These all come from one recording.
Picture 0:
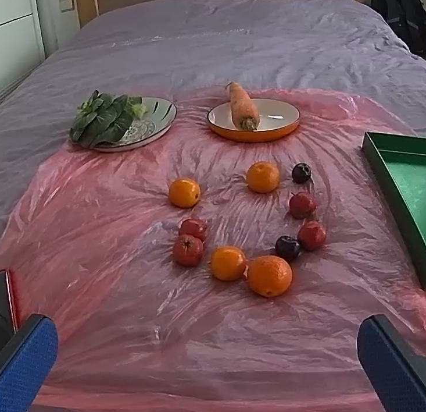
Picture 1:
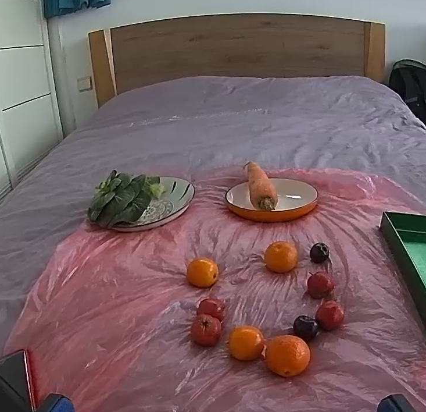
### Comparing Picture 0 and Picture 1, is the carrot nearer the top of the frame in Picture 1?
no

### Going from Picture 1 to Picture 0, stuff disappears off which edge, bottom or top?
top

